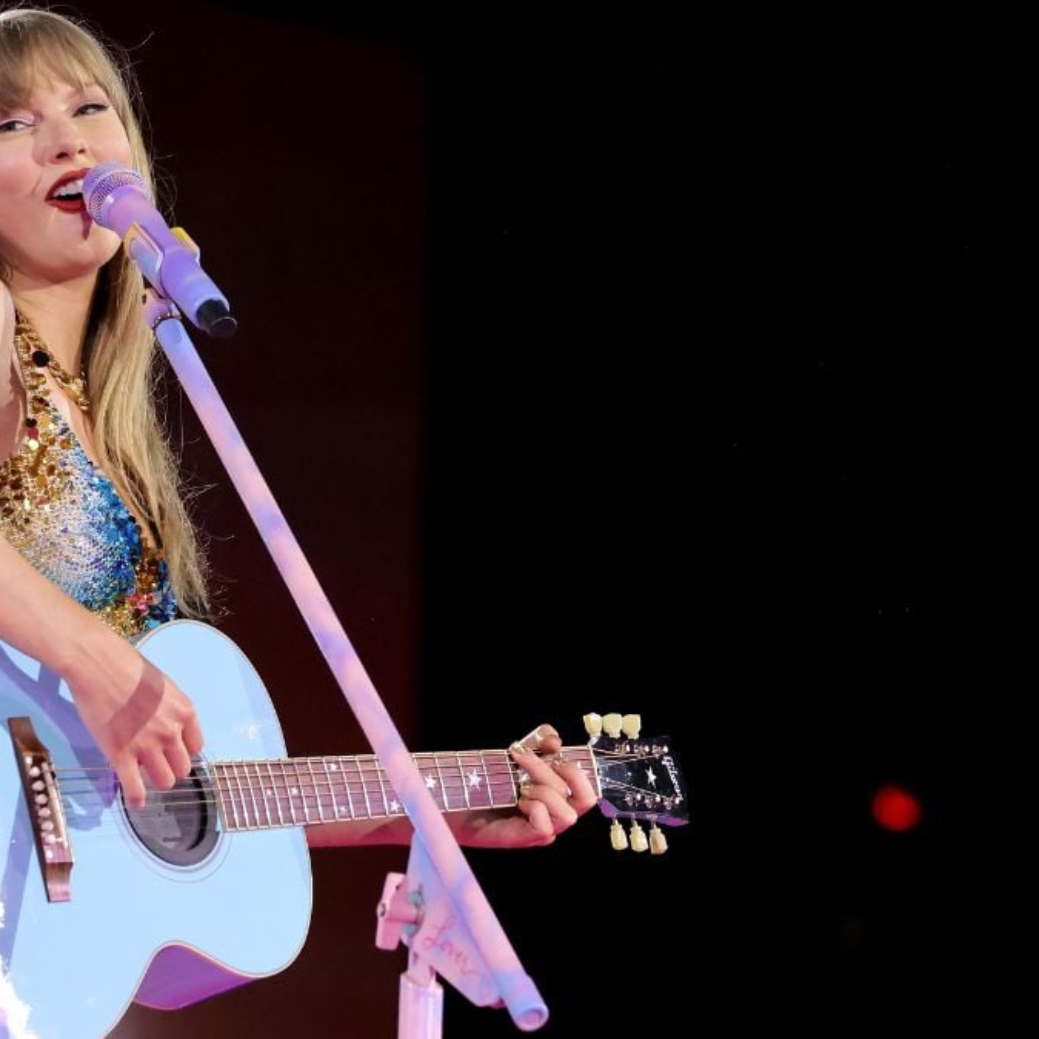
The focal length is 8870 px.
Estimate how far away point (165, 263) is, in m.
7.591
